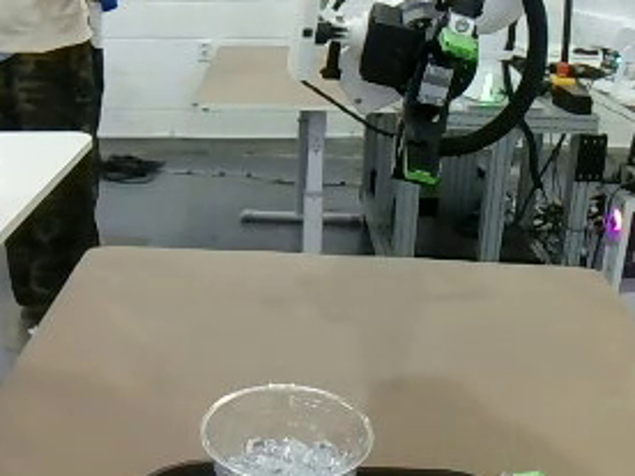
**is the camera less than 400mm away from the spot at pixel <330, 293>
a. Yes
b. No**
b

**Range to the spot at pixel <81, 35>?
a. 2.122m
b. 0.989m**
a

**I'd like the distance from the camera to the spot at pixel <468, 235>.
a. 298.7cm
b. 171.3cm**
a

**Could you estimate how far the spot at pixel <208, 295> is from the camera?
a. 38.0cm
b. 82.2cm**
b

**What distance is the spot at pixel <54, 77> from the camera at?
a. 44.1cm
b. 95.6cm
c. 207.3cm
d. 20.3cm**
c

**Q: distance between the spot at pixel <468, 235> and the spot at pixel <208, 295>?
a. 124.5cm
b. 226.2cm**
b

